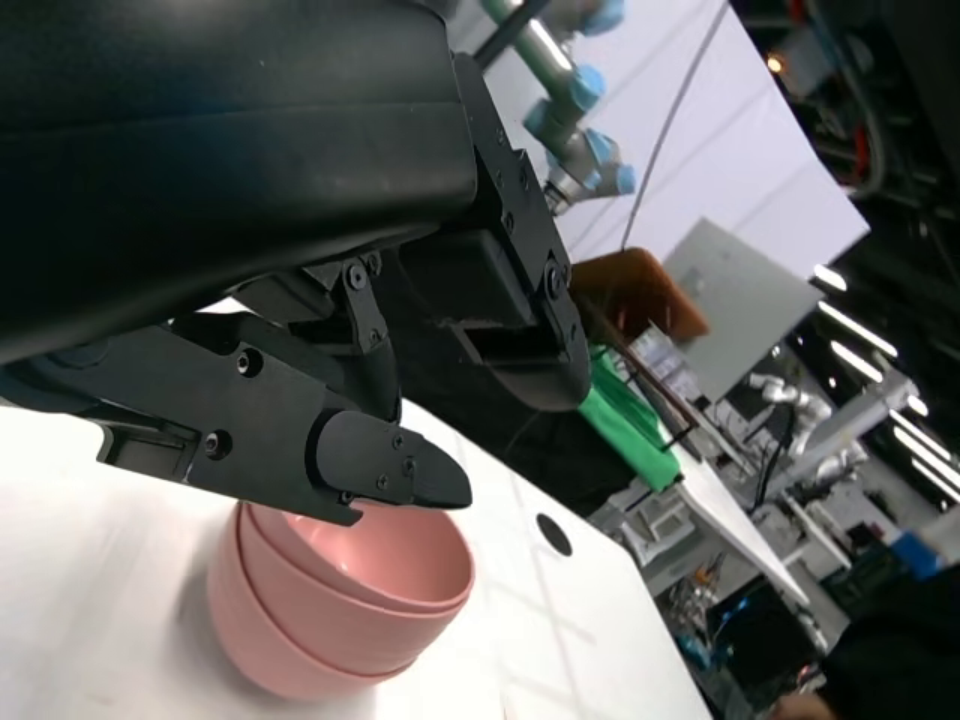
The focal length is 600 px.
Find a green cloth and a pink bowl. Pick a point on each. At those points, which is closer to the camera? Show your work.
Green cloth: at (618, 413), depth ≈ 107.4 cm
Pink bowl: at (365, 638), depth ≈ 23.8 cm
Comparison: 23.8 < 107.4
Answer: pink bowl
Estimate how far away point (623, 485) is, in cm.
110.7
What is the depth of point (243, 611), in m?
0.241
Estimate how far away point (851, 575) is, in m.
3.811
